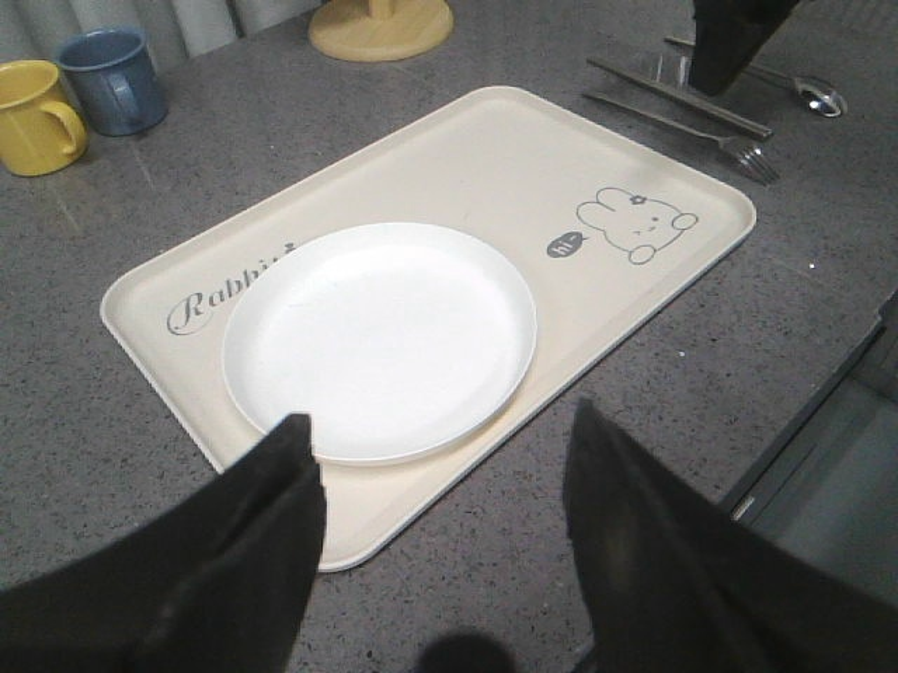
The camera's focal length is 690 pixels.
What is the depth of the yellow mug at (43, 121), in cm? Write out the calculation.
Physical size ~ 9.0 cm
Edge pixels: (43, 60), (43, 173)
Apparent size = 173 - 60 = 113 px
Distance from the camera = focal length * physical size / apparent size = 690 * 9.0 / 113 = 55.0 cm
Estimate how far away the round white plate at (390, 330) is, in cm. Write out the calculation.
Physical size ~ 18.0 cm
Edge pixels: (223, 343), (535, 343)
Apparent size = 535 - 223 = 312 px
Distance from the camera = focal length * physical size / apparent size = 690 * 18.0 / 312 = 39.8 cm
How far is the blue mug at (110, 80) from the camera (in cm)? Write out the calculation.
Physical size ~ 9.2 cm
Edge pixels: (95, 31), (126, 133)
Apparent size = sqrt((126 - 95)**2 + (133 - 31)**2) = 107 px
Distance from the camera = focal length * physical size / apparent size = 690 * 9.2 / 107 = 59.3 cm
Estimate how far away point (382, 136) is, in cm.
58.0
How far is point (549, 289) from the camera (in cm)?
43.9
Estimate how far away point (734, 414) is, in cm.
36.8
